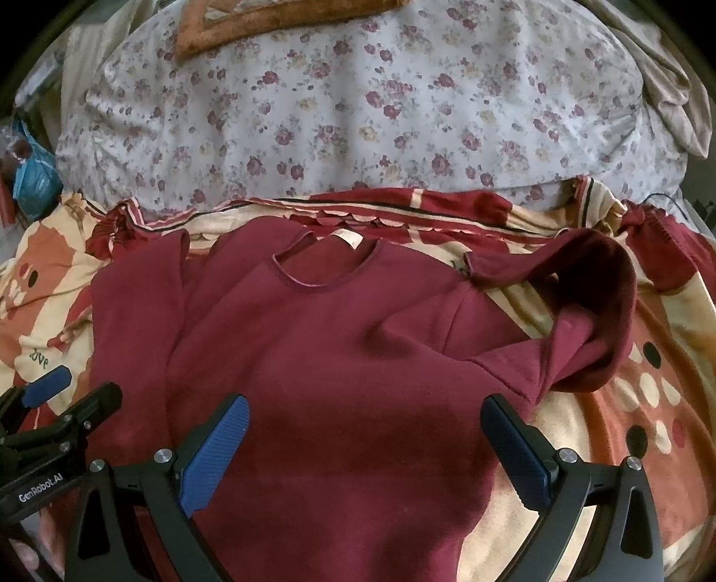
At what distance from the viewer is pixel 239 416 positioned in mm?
102

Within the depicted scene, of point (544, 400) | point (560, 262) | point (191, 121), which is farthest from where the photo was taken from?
point (191, 121)

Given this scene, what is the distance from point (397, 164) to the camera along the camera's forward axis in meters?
0.32

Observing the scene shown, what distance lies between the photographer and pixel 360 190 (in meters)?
0.34

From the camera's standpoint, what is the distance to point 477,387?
133 millimetres

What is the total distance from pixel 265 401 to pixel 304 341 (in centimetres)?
5.6

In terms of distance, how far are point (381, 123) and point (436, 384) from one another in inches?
13.12

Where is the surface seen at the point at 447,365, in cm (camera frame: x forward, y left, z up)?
(14.9, -4.9, -2.7)

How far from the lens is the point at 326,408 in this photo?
154 millimetres

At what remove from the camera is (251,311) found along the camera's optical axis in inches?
8.34

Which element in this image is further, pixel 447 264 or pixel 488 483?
pixel 447 264

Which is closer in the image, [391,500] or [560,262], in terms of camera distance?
[391,500]

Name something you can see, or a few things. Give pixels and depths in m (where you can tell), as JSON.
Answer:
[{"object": "floral quilt", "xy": [358, 112], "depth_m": 0.294}, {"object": "orange-brown cushion", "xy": [268, 22]}, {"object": "patterned blanket", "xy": [627, 447]}, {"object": "maroon long-sleeved shirt", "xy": [339, 358], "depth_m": 0.185}]

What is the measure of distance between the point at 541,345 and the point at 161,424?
261 mm

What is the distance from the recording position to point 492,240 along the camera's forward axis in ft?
1.05

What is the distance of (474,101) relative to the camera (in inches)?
11.05

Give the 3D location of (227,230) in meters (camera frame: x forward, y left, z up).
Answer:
(0.347, 0.190, 0.123)

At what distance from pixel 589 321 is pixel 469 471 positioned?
0.16 m
